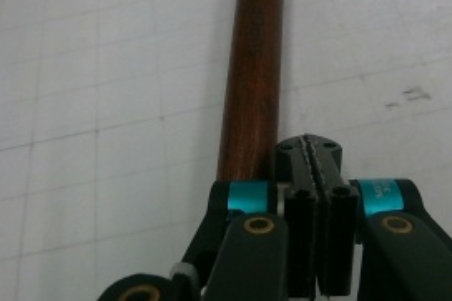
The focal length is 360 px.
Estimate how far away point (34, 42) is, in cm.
14.7
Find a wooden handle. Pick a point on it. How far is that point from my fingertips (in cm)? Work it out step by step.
Where the fingertips would meet: at (295, 175), depth ≈ 11.2 cm
Wooden handle: at (251, 108), depth ≈ 9.8 cm
Forward = object depth - fingertip depth = 9.8 - 11.2 = -1.4 cm
Right of the fingertips ≈ -1.3 cm
Down from the fingertips ≈ -1.9 cm
Distance = sqrt(forward^2 + right^2 + down^2) = sqrt((-1.4)^2 + (-1.3)^2 + (-1.9)^2) = 2.7 cm
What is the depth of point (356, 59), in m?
0.131
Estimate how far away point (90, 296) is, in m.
0.104
